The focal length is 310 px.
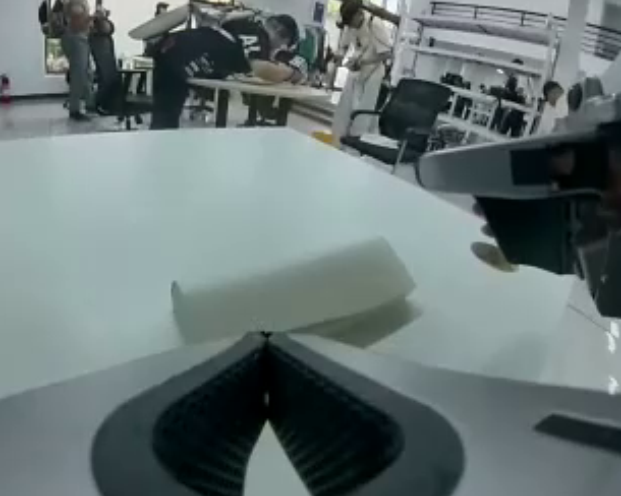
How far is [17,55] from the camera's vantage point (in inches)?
108.29

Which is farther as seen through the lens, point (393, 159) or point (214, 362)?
point (393, 159)

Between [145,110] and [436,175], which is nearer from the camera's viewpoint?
[436,175]

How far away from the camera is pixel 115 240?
0.226 meters

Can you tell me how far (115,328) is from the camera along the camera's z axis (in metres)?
0.163

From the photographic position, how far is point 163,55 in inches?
54.85

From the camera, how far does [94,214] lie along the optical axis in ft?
0.812

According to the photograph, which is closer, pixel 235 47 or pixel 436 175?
pixel 436 175

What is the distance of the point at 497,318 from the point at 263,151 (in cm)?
41.2

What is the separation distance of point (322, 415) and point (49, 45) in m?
5.975

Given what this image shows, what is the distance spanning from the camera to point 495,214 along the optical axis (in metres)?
0.186

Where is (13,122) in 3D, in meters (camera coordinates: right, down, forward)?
(-3.449, -1.327, 2.360)

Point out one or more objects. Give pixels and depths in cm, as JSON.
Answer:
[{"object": "case", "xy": [290, 285], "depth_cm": 19.0}]

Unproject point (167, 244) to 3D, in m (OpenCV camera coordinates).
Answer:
(-0.119, 0.000, 0.241)

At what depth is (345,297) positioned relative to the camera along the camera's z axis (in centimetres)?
19.7

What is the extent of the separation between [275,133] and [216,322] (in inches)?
20.83

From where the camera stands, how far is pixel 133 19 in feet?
11.953

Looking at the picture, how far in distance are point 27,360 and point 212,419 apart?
13.0cm
